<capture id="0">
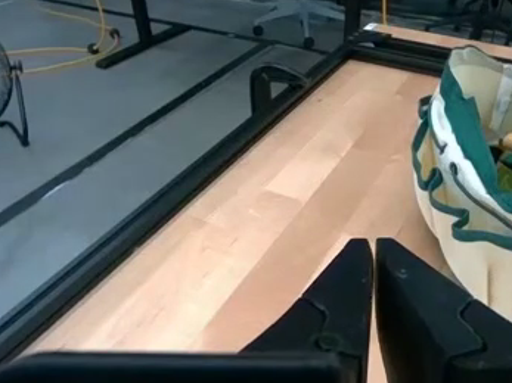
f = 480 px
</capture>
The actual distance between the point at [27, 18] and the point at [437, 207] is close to 3.84 m.
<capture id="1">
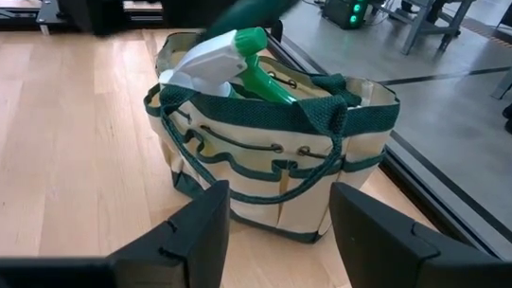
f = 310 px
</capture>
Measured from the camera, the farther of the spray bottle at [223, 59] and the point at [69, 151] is the point at [69, 151].
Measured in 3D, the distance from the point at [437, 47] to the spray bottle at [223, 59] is 3.84 m.
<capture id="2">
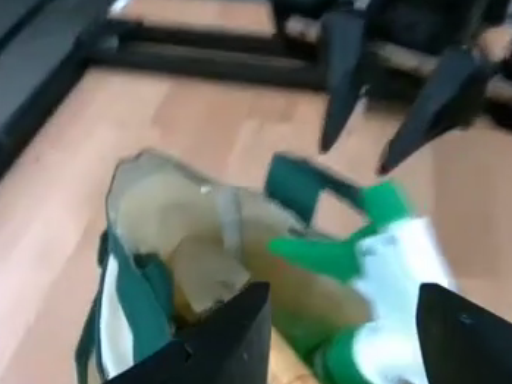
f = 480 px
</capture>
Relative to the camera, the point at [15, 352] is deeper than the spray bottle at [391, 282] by 0.18 m.
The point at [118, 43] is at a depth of 0.57 m.
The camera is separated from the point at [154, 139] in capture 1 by 0.39 m.
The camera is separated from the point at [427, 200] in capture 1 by 0.35 m.
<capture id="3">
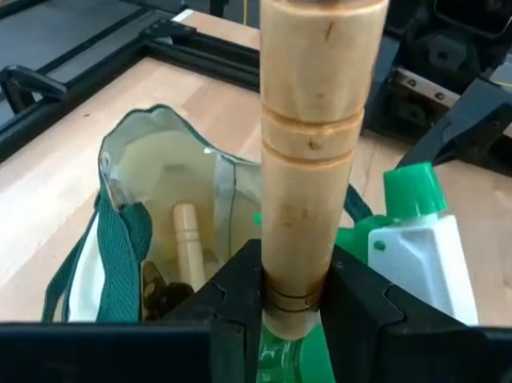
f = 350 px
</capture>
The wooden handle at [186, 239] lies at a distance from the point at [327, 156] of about 0.18 m.
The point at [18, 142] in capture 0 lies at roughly 2.24 m from the camera.
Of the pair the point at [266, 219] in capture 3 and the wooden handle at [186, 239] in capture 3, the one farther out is the wooden handle at [186, 239] in capture 3.
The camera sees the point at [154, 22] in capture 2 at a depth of 0.60 m.
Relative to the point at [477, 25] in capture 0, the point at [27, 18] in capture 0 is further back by 0.54 m.
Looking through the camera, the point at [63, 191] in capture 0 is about 1.95 m away.
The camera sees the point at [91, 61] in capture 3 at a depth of 1.97 m.
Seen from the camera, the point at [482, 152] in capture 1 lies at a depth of 1.93 m.
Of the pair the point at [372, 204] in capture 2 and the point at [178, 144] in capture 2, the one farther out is the point at [178, 144] in capture 2.
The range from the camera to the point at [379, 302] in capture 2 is 0.16 m.
